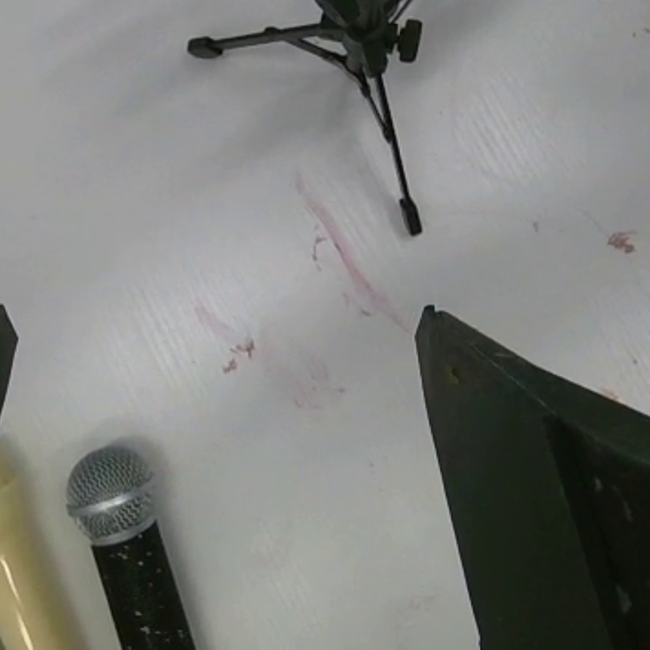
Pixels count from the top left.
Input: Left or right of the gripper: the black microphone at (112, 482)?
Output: My answer: left.
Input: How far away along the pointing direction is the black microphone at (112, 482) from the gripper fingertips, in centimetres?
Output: The black microphone at (112, 482) is 6.5 centimetres ahead.
